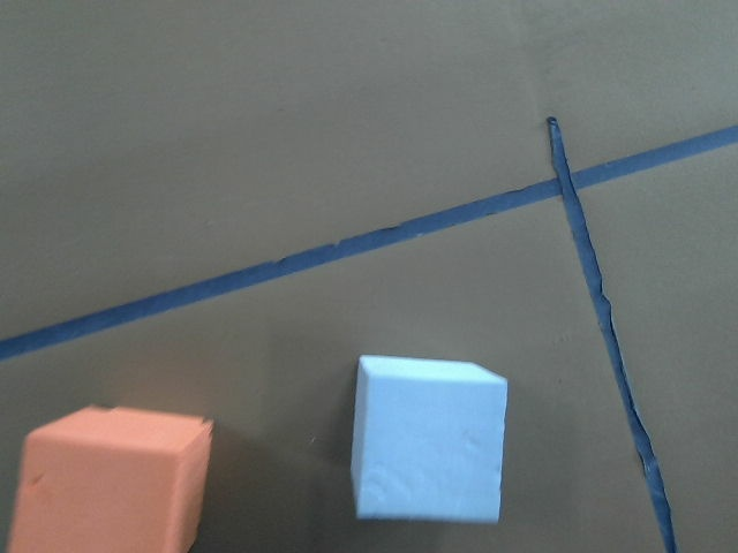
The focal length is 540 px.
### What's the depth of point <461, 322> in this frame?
About 29.3 centimeters.

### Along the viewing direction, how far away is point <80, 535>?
About 21.6 centimeters.

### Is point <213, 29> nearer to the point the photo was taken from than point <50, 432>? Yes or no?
No.

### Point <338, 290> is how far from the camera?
About 28.7 centimeters.

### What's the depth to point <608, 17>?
About 30.7 centimeters.

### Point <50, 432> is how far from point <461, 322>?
About 20.0 centimeters.

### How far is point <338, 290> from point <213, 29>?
About 15.5 centimeters.

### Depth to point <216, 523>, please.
About 27.7 centimeters.

